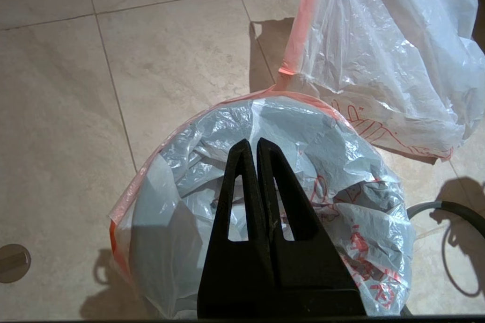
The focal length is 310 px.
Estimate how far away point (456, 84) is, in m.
0.44
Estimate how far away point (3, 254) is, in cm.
48.7
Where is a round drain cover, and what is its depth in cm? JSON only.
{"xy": [11, 258], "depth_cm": 48.6}
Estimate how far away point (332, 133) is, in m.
0.29
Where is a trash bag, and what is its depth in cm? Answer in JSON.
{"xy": [383, 55], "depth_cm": 42.0}
